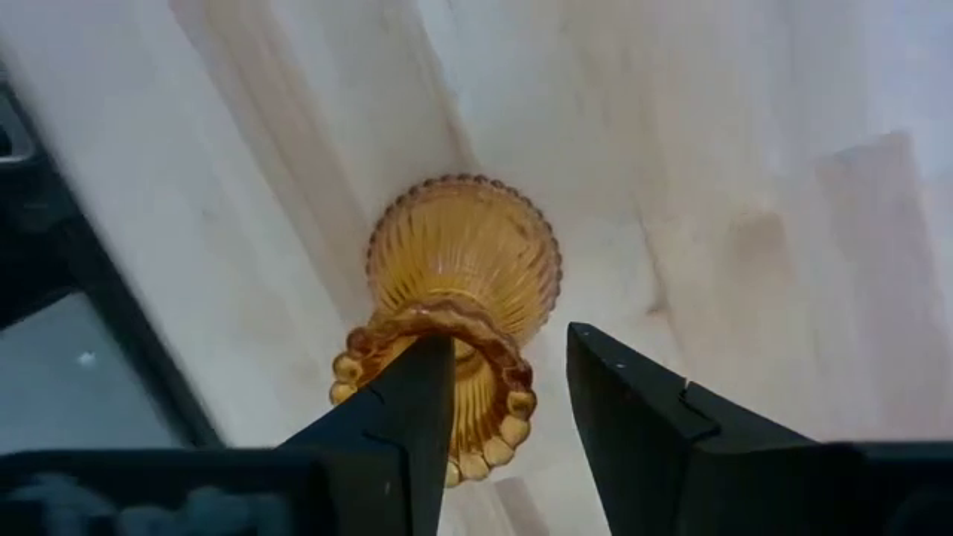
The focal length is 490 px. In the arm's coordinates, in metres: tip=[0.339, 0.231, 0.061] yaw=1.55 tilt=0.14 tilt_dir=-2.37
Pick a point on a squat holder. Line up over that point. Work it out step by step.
Squat holder: pixel (463, 283)
Spot straight below the gripper: (521, 349)
Offset right in the image ≈ -0.015 m
Offset up in the image ≈ 0.010 m
Image right, in the arm's axes = (cos(yaw), sin(yaw)) = (cos(1.55), sin(1.55)) = (0.021, 1.000)
Image up, in the arm's axes = (-sin(yaw), cos(yaw)) = (-1.000, 0.021)
Move = offset right × image right + offset up × image up = -0.015 × (0.021, 1.000) + 0.010 × (-1.000, 0.021) = (-0.010, -0.015) m
Goal = tip + move = (0.339, 0.231) + (-0.010, -0.015) = (0.329, 0.216) m
Distance to move = √((-0.010)² + (-0.015)²) = 0.018 m
Already lined up (within 0.02 m)? 0.018 < 0.02, so yes
